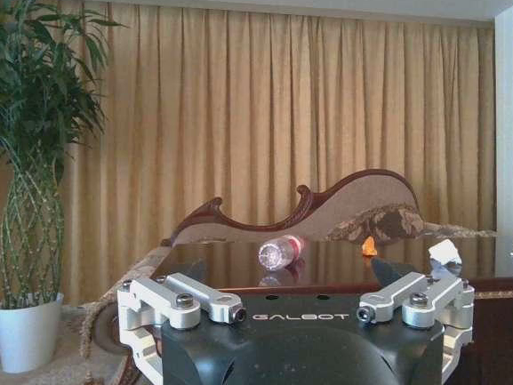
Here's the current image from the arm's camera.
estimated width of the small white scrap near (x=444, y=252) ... 0.053 metres
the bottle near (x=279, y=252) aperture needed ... 0.061 metres
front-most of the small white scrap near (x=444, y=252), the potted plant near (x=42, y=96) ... the small white scrap
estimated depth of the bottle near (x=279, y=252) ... 0.723 metres
